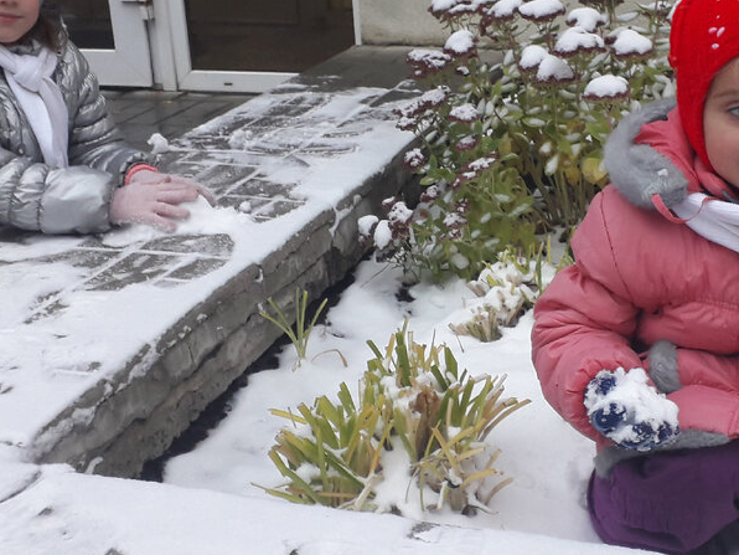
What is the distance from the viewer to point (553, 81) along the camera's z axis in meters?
2.83

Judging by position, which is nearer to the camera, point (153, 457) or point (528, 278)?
point (153, 457)

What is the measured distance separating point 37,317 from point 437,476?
89 centimetres

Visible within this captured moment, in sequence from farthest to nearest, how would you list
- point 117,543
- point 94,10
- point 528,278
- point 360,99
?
point 94,10, point 360,99, point 528,278, point 117,543

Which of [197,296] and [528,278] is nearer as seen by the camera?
[197,296]

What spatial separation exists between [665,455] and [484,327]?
3.01 feet

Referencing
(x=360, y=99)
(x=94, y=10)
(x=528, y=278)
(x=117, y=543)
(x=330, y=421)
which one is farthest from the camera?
(x=94, y=10)

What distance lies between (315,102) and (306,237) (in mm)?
1270

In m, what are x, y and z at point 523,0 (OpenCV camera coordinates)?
(0.45, -0.81, 3.16)

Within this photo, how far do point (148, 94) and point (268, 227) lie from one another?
9.46 ft

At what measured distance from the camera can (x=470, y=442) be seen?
2.04 m

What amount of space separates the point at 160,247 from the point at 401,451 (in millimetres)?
882

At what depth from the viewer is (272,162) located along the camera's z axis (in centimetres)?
325

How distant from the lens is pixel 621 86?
102 inches

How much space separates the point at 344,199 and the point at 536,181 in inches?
23.2

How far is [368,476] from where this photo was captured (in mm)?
1977

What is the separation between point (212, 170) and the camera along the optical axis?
319cm

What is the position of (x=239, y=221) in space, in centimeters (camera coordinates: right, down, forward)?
(-32, -14, 274)

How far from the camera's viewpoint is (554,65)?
2796 mm

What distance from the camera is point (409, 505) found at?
6.52 ft

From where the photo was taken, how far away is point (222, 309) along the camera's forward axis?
7.82 ft

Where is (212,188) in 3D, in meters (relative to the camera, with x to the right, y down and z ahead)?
(-0.42, -0.24, 3.03)
